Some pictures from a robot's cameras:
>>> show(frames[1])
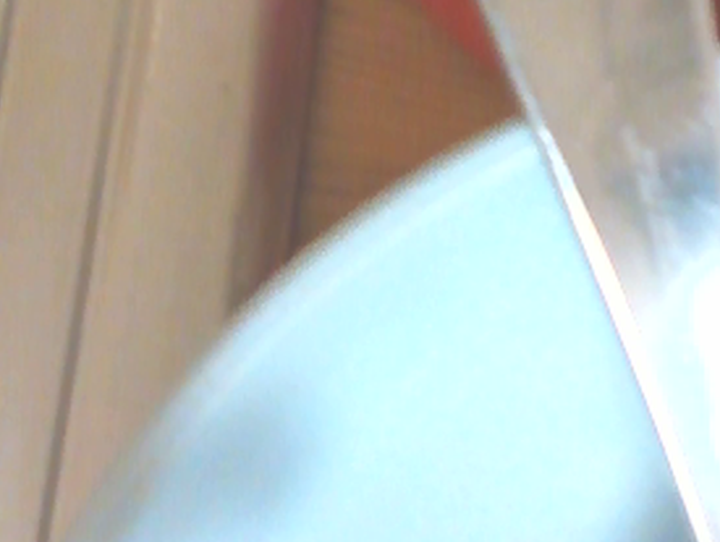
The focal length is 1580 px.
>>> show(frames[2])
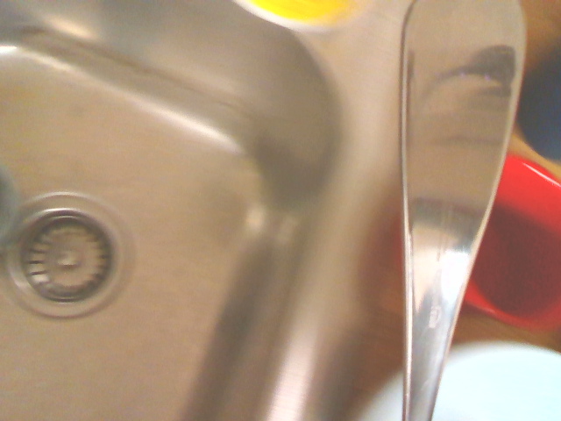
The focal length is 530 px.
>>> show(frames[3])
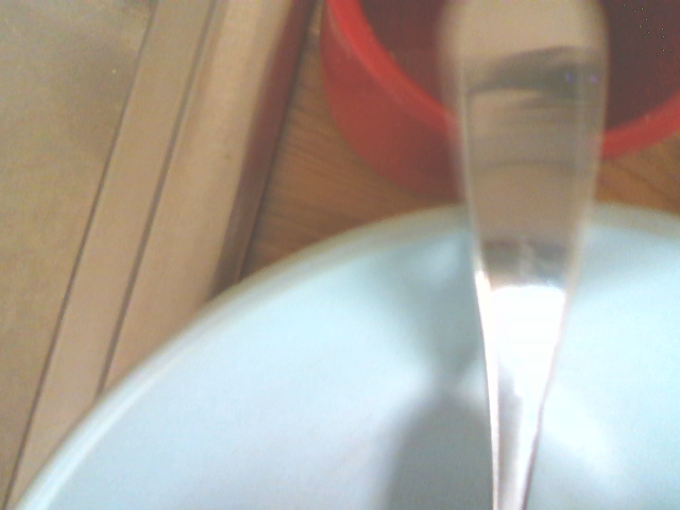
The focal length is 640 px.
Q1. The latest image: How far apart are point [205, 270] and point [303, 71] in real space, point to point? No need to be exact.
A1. 0.07 m

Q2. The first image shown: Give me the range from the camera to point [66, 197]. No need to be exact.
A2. 0.23 m

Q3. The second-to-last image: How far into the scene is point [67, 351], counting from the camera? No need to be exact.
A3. 0.45 m

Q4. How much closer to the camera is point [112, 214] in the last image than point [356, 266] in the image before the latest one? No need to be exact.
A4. 0.16 m

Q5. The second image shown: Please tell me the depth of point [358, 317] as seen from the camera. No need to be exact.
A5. 0.34 m

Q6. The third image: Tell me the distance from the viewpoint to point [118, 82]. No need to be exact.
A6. 0.37 m

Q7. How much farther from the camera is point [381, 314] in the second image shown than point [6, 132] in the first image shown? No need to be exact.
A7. 0.12 m

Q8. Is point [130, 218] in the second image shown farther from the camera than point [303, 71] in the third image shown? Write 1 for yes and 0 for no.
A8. 1

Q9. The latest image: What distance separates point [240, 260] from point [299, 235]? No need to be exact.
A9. 0.02 m

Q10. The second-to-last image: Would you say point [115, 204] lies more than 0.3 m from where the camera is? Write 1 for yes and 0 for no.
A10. 1

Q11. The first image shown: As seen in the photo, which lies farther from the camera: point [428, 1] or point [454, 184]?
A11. point [428, 1]

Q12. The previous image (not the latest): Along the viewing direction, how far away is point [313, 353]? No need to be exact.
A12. 0.33 m

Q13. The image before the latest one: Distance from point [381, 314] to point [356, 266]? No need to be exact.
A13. 0.03 m

